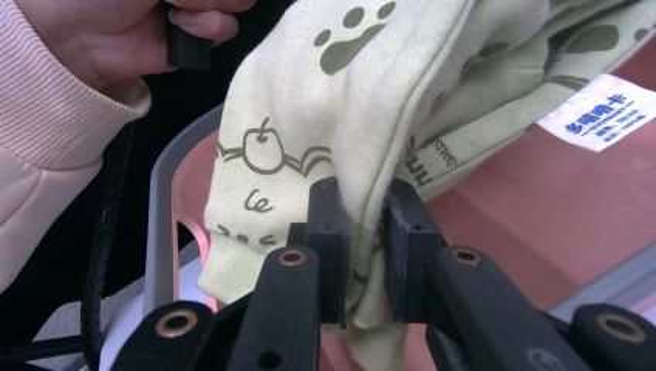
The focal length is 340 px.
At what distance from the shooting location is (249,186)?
0.415ft

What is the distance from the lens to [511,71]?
0.113 m

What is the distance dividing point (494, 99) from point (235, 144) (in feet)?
0.315

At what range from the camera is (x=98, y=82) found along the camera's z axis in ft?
0.624

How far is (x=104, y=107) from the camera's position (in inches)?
7.38

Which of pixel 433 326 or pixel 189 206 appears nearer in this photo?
pixel 433 326

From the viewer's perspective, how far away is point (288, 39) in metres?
0.112

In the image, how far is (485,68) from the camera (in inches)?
4.44

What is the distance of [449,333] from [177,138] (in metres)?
0.192

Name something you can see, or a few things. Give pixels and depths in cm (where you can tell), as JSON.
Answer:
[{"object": "white label", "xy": [604, 113]}, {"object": "cloth", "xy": [333, 116], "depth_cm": 9.7}]

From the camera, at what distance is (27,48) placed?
163 millimetres

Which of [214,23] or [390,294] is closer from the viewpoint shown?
[390,294]

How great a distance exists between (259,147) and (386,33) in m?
0.063

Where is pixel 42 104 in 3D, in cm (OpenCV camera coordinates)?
(-15.0, -4.2, 17.6)

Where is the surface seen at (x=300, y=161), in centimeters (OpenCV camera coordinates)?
(-0.9, -0.8, 11.5)

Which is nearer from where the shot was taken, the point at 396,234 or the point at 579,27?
the point at 396,234

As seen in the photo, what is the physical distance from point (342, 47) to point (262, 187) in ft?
0.186

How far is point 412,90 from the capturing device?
7.6cm
